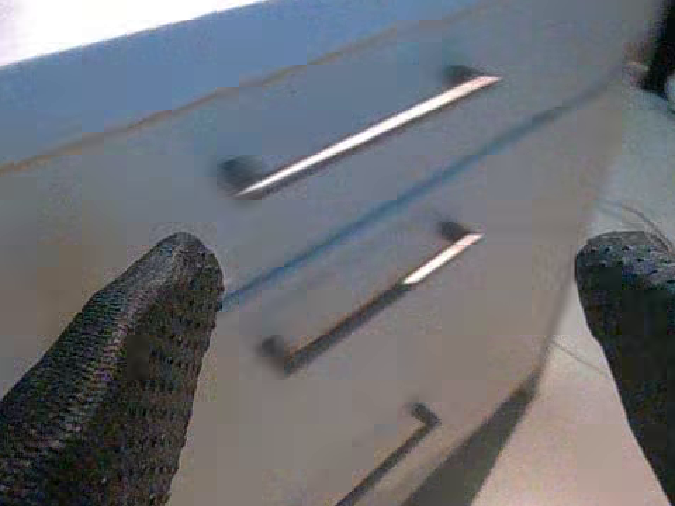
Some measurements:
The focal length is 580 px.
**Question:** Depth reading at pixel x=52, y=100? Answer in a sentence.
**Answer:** The distance between the lens and pixel x=52, y=100 is 206 millimeters.

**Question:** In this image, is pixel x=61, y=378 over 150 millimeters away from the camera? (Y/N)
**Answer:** N.

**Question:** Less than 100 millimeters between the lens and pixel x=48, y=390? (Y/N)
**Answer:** Y.

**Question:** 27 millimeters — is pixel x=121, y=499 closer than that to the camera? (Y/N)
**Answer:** N.

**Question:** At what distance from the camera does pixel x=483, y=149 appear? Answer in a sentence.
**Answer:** Looking through the camera, pixel x=483, y=149 is about 435 millimeters away.

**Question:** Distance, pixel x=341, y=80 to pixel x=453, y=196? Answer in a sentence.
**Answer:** distance from pixel x=341, y=80 to pixel x=453, y=196 is roughly 174 millimeters

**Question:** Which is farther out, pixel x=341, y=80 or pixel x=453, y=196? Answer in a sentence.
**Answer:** Of pixel x=341, y=80 and pixel x=453, y=196, the one farther from the camera is pixel x=453, y=196.

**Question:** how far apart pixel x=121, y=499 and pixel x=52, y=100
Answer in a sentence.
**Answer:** The distance separating pixel x=121, y=499 and pixel x=52, y=100 is roughly 179 millimeters.

